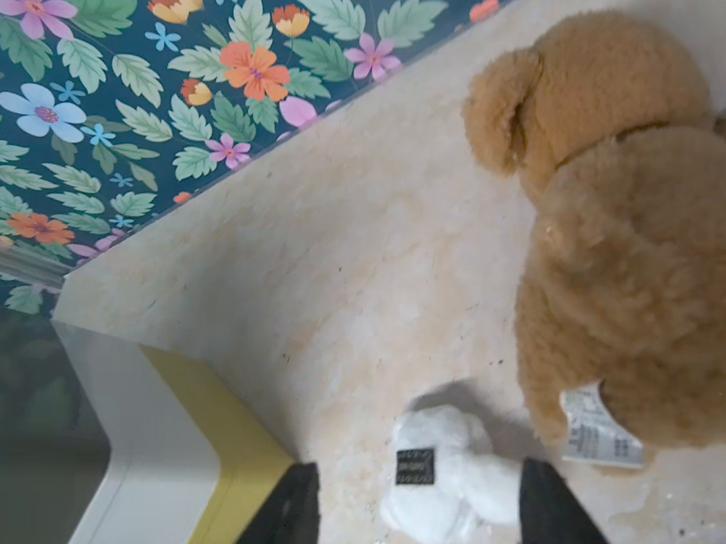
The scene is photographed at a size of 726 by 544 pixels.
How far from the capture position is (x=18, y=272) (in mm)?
844

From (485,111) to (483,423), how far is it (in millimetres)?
183

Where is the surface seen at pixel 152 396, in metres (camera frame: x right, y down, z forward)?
(-0.155, 0.085, 0.374)

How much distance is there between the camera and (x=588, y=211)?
0.422 feet

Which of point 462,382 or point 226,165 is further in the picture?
point 226,165

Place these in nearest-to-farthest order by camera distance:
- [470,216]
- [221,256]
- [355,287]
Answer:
[470,216] → [355,287] → [221,256]

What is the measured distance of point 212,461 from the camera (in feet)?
1.08

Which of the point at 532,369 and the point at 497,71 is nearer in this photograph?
the point at 532,369

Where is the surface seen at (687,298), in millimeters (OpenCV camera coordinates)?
(91, 7, 123)

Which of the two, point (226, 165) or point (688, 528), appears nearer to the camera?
point (688, 528)

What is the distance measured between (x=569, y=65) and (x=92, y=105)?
573 mm

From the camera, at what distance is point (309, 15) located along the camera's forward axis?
468 millimetres

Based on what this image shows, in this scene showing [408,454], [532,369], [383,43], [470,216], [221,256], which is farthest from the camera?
[221,256]

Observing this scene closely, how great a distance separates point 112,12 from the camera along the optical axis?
1.577 feet

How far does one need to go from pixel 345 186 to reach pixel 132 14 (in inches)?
10.87

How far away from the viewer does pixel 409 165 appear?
429mm

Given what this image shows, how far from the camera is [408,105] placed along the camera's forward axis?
1.511 feet

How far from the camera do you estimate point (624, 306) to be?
0.13m

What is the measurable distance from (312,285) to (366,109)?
7.60 inches

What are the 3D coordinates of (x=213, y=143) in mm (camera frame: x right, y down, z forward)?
(-198, -164, 632)

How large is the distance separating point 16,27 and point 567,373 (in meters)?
0.62

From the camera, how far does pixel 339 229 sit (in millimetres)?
459

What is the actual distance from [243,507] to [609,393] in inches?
11.00
